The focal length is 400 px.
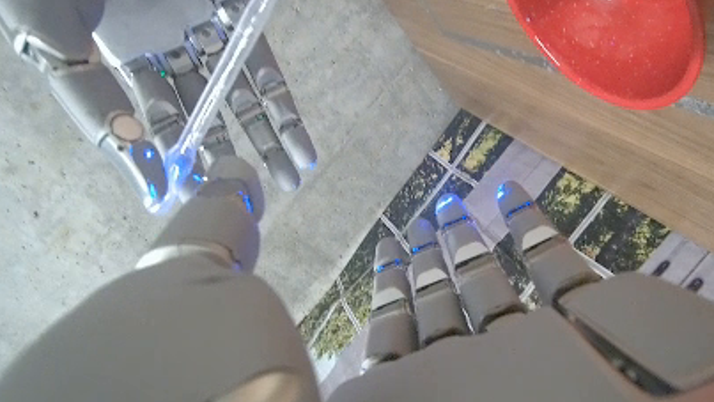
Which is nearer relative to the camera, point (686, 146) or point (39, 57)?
point (39, 57)

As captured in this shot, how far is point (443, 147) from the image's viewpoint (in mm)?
978

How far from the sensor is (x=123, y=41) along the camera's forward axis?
0.245 meters

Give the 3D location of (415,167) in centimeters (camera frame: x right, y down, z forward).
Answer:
(15.8, -7.8, 102.8)

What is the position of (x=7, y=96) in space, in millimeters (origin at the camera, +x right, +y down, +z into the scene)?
(-537, -144, 764)

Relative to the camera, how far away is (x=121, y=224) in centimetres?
88.4

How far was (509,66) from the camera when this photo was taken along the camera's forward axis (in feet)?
1.809

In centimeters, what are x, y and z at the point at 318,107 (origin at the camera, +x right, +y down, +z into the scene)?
(-7.3, -18.0, 90.5)

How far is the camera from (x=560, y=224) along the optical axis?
0.618m

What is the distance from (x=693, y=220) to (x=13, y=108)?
1018 mm

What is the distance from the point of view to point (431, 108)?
97.8 centimetres

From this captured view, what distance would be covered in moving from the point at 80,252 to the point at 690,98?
1.012m

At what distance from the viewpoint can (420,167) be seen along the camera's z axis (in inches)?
39.86

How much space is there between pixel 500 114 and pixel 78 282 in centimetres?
89.7

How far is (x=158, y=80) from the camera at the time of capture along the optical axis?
0.829ft

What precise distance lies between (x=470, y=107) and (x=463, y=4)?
39.0 centimetres

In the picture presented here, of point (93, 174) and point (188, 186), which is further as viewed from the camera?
point (93, 174)

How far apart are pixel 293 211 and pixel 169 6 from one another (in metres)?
0.749

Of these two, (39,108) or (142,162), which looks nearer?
(142,162)

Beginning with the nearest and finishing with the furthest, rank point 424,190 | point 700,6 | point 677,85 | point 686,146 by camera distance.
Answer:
point 700,6, point 677,85, point 686,146, point 424,190

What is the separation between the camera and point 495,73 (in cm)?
61.6

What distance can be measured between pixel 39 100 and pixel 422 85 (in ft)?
2.272

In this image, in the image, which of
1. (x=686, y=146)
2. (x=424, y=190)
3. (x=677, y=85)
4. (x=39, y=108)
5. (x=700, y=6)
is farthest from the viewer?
(x=424, y=190)
